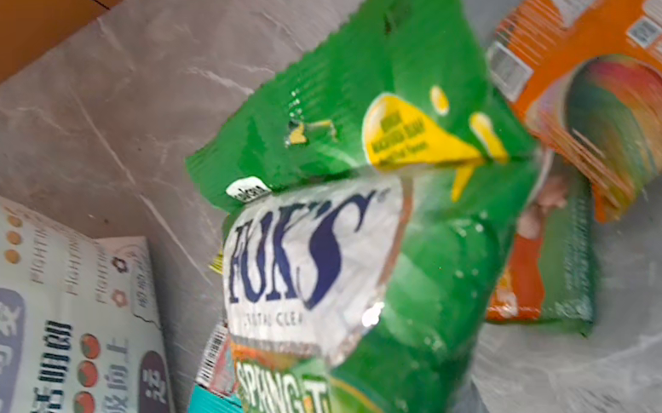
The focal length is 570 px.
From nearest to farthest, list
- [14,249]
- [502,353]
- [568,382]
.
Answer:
[568,382]
[502,353]
[14,249]

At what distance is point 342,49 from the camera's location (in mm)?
89

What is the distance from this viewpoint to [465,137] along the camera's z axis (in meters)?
0.07

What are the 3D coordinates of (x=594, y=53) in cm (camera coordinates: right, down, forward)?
(12.8, -6.9, 26.7)

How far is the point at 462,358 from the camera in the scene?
0.07 meters

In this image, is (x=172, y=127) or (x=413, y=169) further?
(x=172, y=127)

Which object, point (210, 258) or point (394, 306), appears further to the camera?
point (210, 258)

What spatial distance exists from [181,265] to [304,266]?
397mm

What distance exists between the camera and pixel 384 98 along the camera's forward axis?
0.08 meters

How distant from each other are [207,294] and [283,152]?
0.36 m

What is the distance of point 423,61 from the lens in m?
0.08

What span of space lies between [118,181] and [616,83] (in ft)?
1.47

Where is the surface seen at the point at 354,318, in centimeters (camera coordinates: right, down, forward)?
(0.3, 1.5, 8.0)

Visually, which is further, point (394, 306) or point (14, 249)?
point (14, 249)

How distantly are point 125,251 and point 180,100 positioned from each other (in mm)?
154

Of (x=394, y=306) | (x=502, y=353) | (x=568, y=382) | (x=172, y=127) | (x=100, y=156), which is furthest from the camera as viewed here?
(x=100, y=156)

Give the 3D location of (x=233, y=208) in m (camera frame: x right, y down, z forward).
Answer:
(-0.021, 0.000, 0.126)

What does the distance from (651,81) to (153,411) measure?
1.149 feet

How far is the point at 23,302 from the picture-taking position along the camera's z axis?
343mm

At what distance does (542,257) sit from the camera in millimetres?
278

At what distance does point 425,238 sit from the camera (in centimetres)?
7.3

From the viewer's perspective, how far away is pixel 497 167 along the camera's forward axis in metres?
0.07
